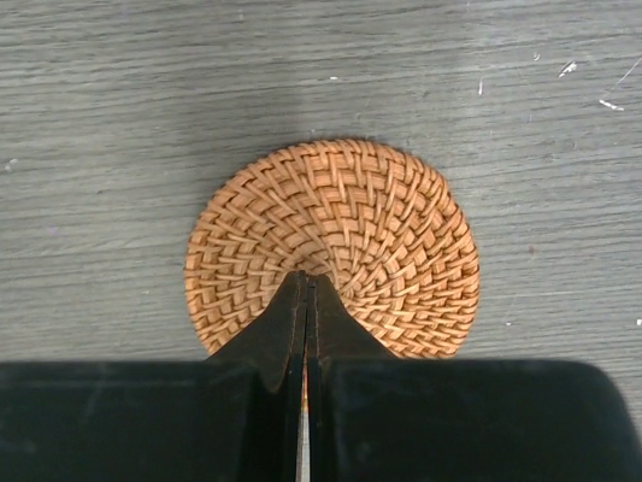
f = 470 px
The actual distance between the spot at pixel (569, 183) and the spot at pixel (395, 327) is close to 7.2 centimetres.
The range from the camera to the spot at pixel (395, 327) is 16.0 centimetres.
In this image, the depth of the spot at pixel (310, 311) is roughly 11.1 centimetres.
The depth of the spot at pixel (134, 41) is 12.9 centimetres.
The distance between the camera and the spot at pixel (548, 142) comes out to 14.4 centimetres.
